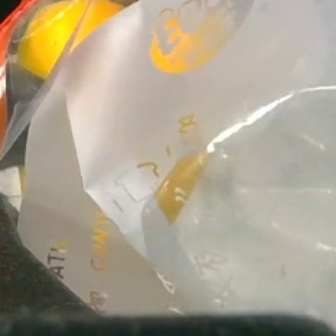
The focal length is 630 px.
| depth order the point at <45, 270> vs the point at <286, 165> - farther | the point at <286, 165> |
| depth of the point at <193, 327> | 3.6 centimetres |
| Euclidean the point at <335, 212>–the point at <254, 184> | 4.7 centimetres |
